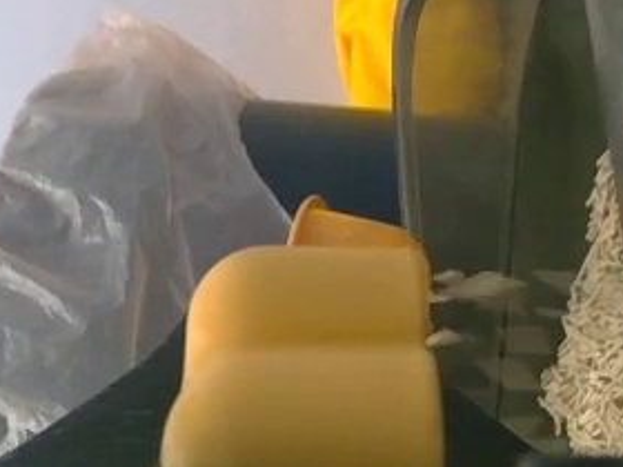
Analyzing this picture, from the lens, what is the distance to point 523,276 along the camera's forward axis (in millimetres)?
348

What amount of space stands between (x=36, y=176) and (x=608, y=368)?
22.1 centimetres

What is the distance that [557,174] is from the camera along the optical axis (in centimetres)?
33.9

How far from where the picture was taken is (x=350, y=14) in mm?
888

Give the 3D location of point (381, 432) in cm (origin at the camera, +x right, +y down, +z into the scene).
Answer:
(0.5, 1.4, 6.7)

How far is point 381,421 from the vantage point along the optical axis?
0.221ft

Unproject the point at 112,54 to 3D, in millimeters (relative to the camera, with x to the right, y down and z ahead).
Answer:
(-99, -89, 473)

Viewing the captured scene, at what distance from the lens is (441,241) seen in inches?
13.37

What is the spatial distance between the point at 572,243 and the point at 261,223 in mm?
113

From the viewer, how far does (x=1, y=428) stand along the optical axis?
358 mm

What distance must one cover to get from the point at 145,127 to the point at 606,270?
18.2 cm

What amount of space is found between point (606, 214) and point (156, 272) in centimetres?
16.1

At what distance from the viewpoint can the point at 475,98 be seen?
0.325 metres

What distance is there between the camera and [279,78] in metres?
0.970

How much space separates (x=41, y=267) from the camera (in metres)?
0.355

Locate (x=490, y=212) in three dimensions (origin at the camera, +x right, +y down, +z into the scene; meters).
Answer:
(0.063, -0.008, 0.342)

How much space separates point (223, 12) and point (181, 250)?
647mm
